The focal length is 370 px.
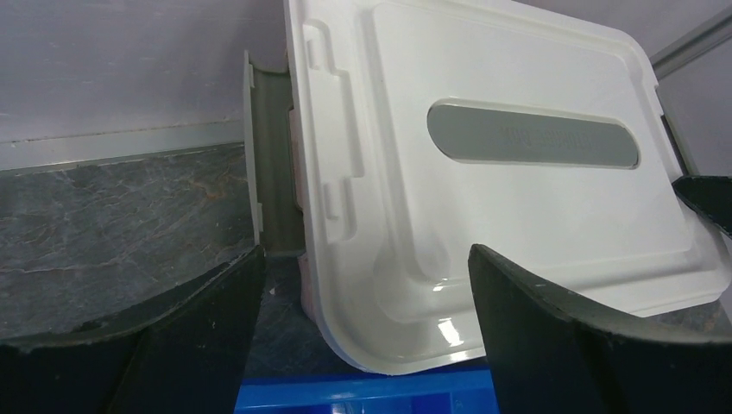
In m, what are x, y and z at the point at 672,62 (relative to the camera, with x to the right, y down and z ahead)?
(0.411, -0.200, 0.505)

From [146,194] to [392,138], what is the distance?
0.203m

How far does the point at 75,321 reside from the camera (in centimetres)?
23.5

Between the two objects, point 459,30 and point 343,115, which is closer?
point 343,115

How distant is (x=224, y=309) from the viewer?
0.107 metres

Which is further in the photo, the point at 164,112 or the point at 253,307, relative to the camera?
the point at 164,112

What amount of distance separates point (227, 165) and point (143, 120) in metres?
0.069

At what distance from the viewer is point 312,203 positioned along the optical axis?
0.147m

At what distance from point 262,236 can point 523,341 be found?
10.4cm

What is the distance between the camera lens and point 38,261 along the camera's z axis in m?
0.238

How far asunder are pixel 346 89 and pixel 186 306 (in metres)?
0.119

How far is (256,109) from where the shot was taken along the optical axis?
169 millimetres

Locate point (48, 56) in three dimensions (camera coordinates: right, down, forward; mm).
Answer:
(-188, -88, 215)

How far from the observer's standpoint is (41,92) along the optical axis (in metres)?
0.236

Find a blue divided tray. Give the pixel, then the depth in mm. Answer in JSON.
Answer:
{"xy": [362, 396], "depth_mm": 204}

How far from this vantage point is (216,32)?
0.236 metres

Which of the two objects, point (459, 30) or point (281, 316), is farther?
point (281, 316)

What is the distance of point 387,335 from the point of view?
0.144 metres
